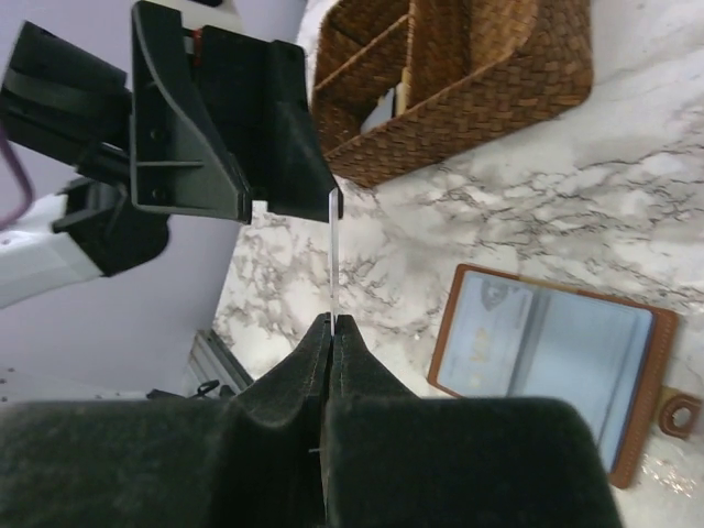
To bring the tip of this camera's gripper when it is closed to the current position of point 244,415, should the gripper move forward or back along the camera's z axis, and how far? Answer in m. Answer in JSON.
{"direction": "back", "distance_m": 0.109}

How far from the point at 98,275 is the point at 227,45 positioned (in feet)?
0.670

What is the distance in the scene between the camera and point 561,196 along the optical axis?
305mm

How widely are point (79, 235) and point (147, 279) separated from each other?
489mm

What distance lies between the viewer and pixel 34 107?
0.818ft

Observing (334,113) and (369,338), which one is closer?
(369,338)

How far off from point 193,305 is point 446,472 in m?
0.851

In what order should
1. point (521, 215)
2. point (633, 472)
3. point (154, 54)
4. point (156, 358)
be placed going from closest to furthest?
point (154, 54)
point (633, 472)
point (521, 215)
point (156, 358)

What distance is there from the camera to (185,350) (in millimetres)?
834

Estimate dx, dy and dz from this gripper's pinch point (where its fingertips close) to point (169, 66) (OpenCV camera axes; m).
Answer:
(-0.082, -0.115, 0.054)

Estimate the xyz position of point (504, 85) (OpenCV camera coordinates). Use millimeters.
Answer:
(102, -124, 292)

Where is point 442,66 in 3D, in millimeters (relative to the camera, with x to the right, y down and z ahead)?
(75, -173, 369)

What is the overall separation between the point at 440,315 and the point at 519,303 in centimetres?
8.2

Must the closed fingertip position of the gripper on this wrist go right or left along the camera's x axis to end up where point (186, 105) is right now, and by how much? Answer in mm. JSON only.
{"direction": "left", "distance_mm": 72}

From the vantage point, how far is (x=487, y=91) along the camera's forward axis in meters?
0.300

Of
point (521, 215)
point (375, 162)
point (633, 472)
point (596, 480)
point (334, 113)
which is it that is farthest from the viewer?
point (334, 113)

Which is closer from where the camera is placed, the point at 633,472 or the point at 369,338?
the point at 633,472

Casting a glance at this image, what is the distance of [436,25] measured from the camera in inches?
14.51

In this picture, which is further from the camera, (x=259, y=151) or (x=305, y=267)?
(x=305, y=267)

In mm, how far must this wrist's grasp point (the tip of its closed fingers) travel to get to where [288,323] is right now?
434

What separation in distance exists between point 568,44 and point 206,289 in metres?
0.716

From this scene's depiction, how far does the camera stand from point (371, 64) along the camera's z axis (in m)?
0.424

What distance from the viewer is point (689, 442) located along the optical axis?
22.2cm

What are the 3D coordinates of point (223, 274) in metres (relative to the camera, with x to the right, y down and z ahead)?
(-0.255, 0.014, 0.835)

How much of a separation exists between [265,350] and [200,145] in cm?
45.6

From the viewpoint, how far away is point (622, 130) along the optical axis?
0.920 ft

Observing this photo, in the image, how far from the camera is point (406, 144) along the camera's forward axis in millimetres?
383
